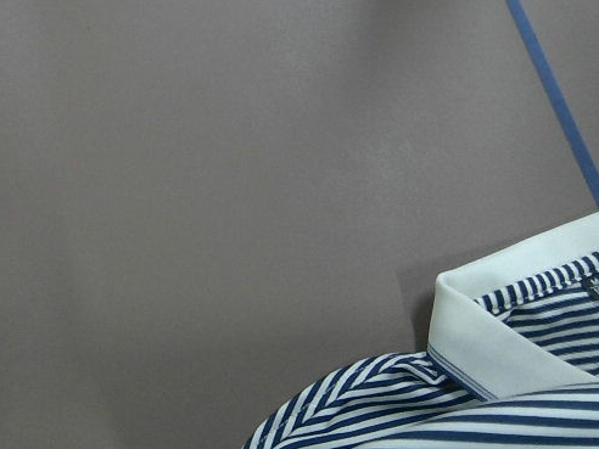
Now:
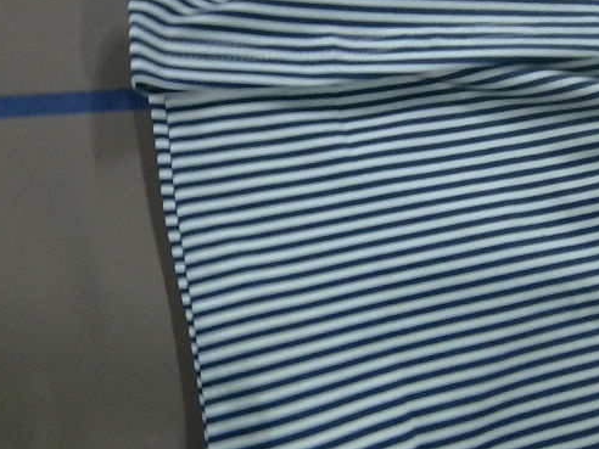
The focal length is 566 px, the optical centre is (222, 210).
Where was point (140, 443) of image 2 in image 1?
out of view
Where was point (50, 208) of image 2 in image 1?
out of view
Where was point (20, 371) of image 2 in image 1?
out of view
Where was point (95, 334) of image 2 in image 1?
out of view
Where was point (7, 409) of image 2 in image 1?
out of view
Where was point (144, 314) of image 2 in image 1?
out of view
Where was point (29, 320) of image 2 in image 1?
out of view
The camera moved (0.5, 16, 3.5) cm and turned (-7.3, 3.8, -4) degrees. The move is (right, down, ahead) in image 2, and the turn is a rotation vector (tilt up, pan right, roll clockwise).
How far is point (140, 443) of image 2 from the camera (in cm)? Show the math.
Same point in image 1: out of view, so can't triangulate
Depth by eye ≈ 20.5 cm
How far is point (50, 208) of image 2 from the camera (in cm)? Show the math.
Same point in image 1: out of view, so can't triangulate
Depth by eye ≈ 22.1 cm
